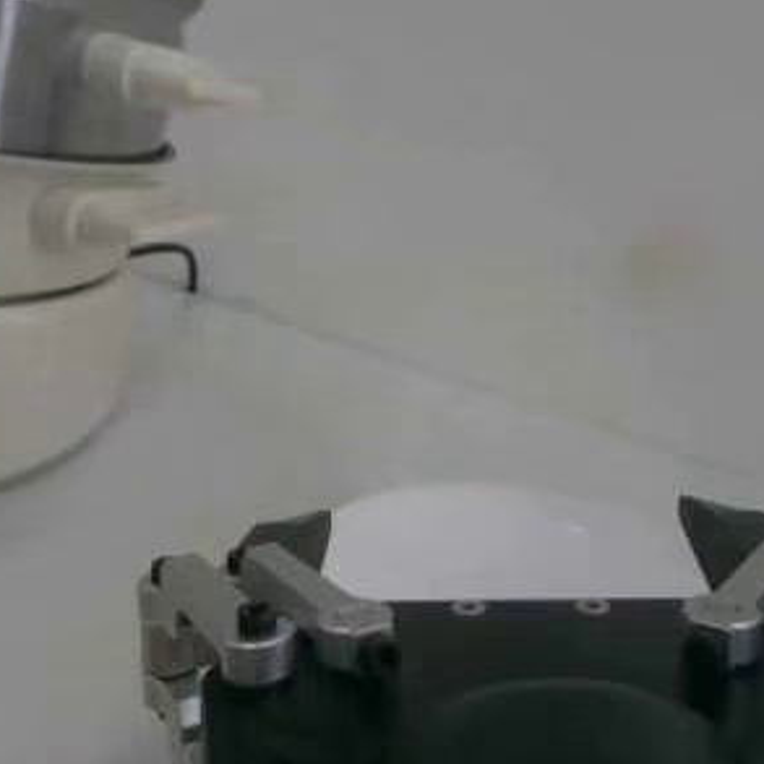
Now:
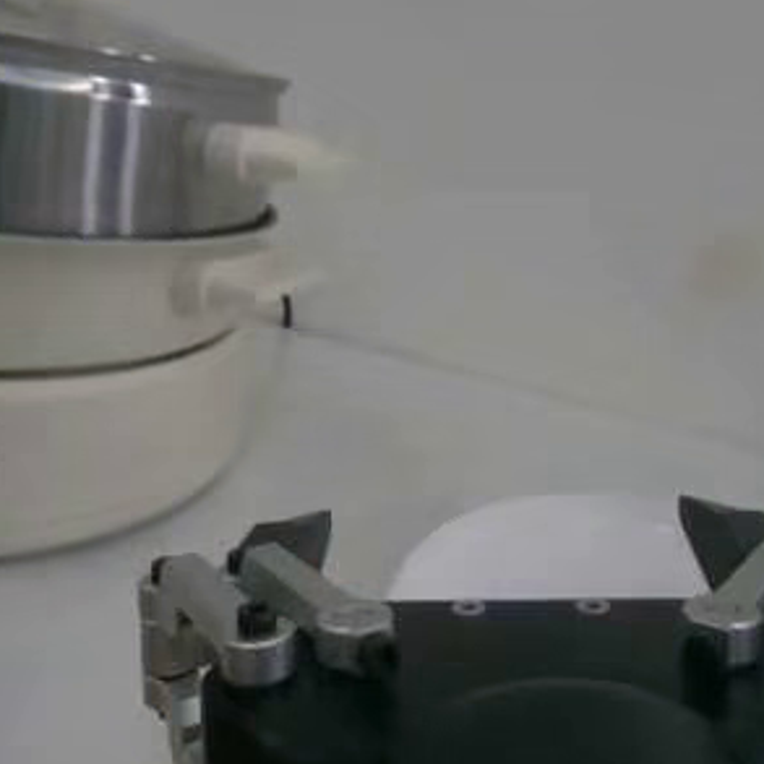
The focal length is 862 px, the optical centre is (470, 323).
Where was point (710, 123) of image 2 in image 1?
[655, 114]
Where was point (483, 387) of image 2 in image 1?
[398, 372]
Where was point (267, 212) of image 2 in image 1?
[163, 148]
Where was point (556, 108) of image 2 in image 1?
[497, 84]
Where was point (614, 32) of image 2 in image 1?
[563, 10]
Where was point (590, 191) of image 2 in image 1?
[526, 174]
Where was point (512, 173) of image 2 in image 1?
[446, 148]
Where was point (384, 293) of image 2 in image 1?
[301, 265]
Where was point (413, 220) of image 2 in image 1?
[337, 190]
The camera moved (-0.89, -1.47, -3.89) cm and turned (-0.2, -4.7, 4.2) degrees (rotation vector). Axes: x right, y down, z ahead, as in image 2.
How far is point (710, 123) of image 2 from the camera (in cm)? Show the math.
In image 1: (655, 114)
Lens distortion: small
Without the rotation = (655, 114) rotated by (0.2, 4.7, -4.2) degrees = (714, 91)
Parallax in y = 91 - 123 = -32 px
Pixels from centre = 91 - 323 = -232 px
Depth = (focal length * move down - pixels from centre * move ahead) / parallax = (862 * (-1.47) - (-232) * (-3.89)) / (-32) = (-1267.14 - 902.48) / (-32) = -2169.62 / (-32) = 67.8 cm
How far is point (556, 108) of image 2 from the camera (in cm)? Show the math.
In image 1: (497, 84)
Lens distortion: small
Without the rotation = (497, 84) rotated by (0.2, 4.7, -4.2) degrees = (550, 76)
Parallax in y = 76 - 108 = -32 px
Pixels from centre = 76 - 323 = -247 px
Depth = (focal length * move down - pixels from centre * move ahead) / parallax = (862 * (-1.47) - (-247) * (-3.89)) / (-32) = (-1267.14 - 960.83) / (-32) = -2227.97 / (-32) = 69.6 cm
